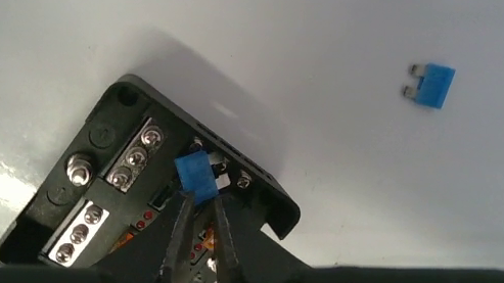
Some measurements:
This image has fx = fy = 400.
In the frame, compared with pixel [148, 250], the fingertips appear higher.
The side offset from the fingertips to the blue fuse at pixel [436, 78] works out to 106 mm right.
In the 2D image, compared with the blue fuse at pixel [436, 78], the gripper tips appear lower.
